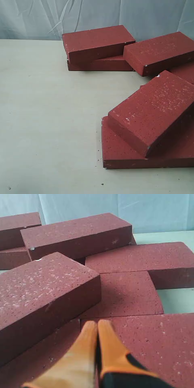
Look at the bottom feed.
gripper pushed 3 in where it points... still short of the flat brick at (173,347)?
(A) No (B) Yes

(B)

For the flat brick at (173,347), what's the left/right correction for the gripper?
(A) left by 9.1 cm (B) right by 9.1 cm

(B)

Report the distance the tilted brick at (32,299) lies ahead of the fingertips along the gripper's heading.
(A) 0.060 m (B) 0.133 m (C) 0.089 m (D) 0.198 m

(B)

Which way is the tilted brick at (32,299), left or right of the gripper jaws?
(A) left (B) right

(A)

